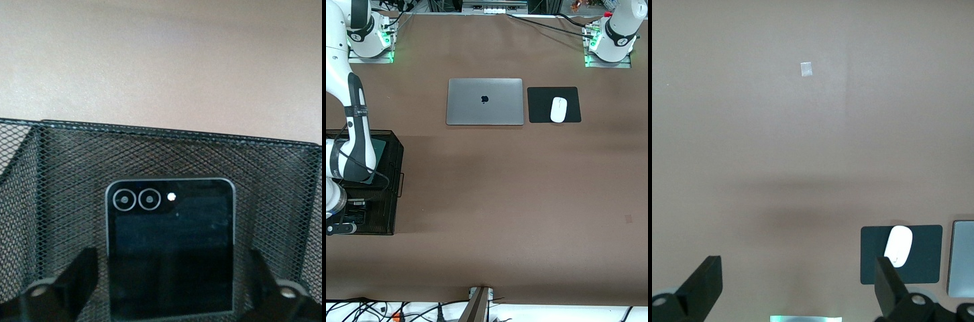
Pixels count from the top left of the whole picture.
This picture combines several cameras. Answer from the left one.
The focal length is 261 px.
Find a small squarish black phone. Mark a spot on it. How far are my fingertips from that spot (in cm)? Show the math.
Where the fingertips would meet: at (174, 256), depth ≈ 16.4 cm
Small squarish black phone: at (170, 249), depth ≈ 14.8 cm
Ahead = object depth − fingertip depth = 14.8 − 16.4 = -1.6 cm
Right of the fingertips ≈ -0.1 cm
Down from the fingertips ≈ -1.0 cm
Straight-line distance = √(ahead² + right² + down²) = √((-1.6)² + (-0.1)² + (-1.0)²) = 1.9 cm
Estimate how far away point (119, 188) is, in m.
0.141
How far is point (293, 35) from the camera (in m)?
0.222
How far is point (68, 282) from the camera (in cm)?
11.4
